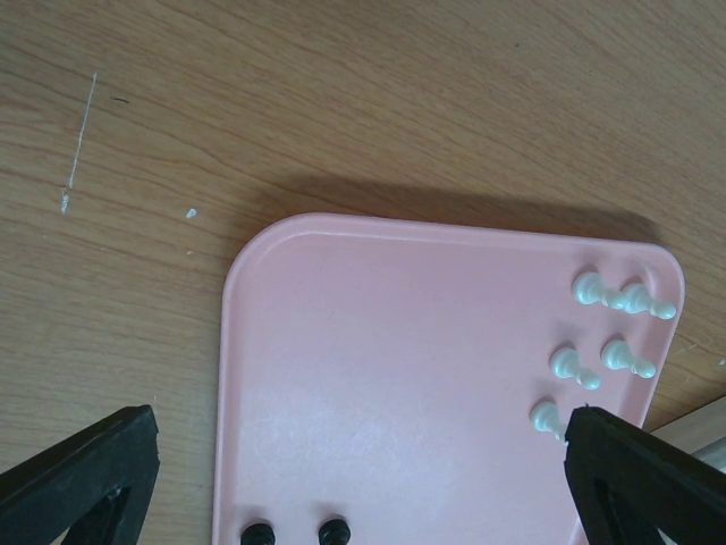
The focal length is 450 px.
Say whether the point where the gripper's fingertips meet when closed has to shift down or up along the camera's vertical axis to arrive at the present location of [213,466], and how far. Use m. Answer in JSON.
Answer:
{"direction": "down", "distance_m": 0.049}

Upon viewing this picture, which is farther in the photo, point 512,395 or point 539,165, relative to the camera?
point 512,395

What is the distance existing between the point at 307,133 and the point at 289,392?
0.347ft

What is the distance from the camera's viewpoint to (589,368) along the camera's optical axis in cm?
23.1

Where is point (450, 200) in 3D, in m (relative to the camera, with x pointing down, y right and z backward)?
(-0.031, 0.039, -0.186)

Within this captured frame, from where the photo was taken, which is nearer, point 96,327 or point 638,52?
point 96,327

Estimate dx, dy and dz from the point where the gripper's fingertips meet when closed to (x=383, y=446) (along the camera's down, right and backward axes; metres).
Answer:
(0.047, 0.011, -0.116)

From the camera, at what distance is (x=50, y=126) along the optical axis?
141mm

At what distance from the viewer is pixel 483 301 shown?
20.2 cm

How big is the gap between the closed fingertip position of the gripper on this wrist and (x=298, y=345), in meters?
0.092

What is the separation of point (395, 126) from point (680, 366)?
22.1cm

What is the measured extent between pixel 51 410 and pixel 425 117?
7.17 inches

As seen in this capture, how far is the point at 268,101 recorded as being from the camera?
15.6 centimetres

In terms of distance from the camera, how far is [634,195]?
21.0cm

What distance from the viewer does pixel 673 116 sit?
0.203 metres

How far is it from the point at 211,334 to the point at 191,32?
0.107 meters

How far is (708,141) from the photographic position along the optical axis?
8.36 inches

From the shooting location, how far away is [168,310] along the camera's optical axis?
0.168m

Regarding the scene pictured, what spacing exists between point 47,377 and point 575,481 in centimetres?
17.6

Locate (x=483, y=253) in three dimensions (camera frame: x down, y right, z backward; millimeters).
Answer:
(-9, 55, -195)

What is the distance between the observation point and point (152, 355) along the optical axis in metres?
0.171

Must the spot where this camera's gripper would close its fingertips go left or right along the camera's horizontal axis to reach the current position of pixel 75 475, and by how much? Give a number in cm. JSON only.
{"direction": "left", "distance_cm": 4.6}

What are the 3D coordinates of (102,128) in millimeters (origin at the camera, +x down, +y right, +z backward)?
(-48, -84, -145)

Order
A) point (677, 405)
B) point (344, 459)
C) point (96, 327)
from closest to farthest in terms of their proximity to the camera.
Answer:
1. point (96, 327)
2. point (344, 459)
3. point (677, 405)

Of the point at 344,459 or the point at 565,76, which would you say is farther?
the point at 344,459

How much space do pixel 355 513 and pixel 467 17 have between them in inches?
8.87

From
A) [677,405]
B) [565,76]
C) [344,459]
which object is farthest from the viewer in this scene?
[677,405]
